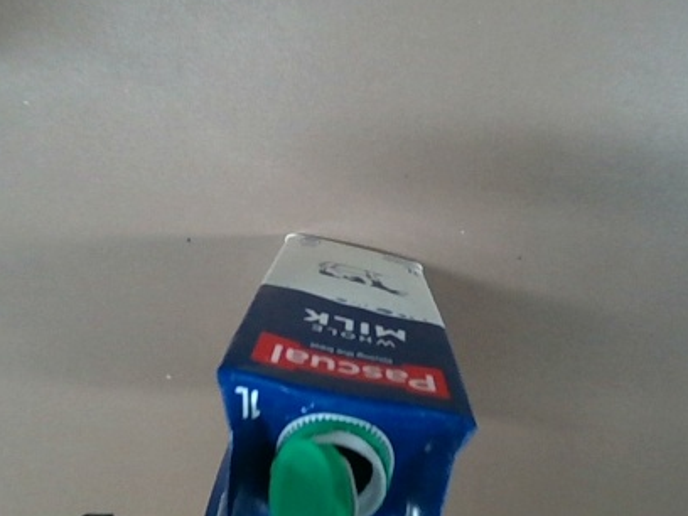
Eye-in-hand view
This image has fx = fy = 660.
[INFO] distance from the surface at (x=98, y=331) to the surface at (x=555, y=284) (inches): 10
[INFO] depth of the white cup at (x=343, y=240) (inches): white cup not found
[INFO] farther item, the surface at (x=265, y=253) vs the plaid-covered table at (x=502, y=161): plaid-covered table not visible
[INFO] the surface at (x=526, y=358) to the surface at (x=532, y=107) dist (inches): 5
